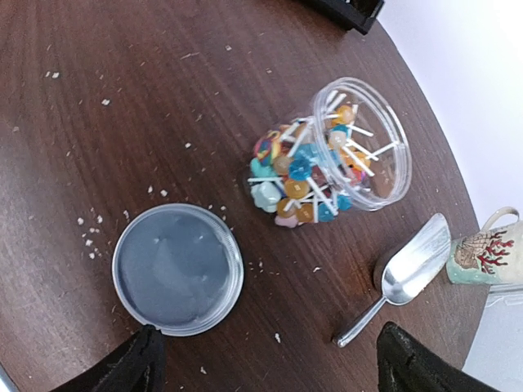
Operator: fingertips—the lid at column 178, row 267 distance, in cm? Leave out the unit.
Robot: 10.3
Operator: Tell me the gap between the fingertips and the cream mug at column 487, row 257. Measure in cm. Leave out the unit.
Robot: 37.9
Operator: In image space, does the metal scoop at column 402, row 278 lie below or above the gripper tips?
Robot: above
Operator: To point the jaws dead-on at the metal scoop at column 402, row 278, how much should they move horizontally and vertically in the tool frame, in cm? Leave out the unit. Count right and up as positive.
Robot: 13.3, -8.7
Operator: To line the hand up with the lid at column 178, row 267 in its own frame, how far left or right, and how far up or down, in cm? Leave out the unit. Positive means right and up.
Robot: -6.0, -2.8
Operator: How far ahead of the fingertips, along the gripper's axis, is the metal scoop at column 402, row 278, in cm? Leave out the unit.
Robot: 12.8
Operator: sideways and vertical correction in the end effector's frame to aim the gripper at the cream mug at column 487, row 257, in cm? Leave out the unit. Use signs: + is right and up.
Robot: 31.4, -11.7
